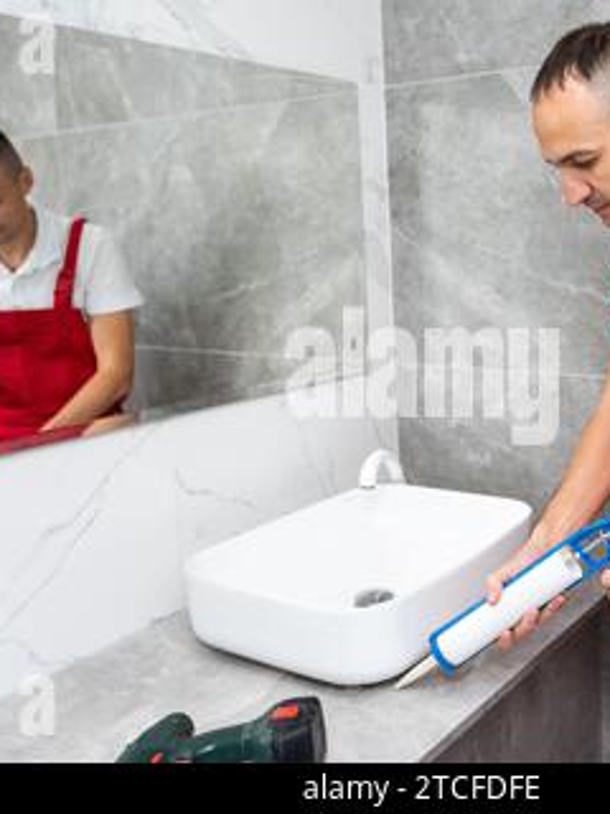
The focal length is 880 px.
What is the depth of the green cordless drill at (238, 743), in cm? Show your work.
Edge pixels: (125, 745), (327, 745)
True size ≈ 23.0 cm
Apparent size = 327 − 125 = 202 px
Distance from the camera = focal length × true size / apparent size = 880 × 23.0 / 202 = 100.2 cm
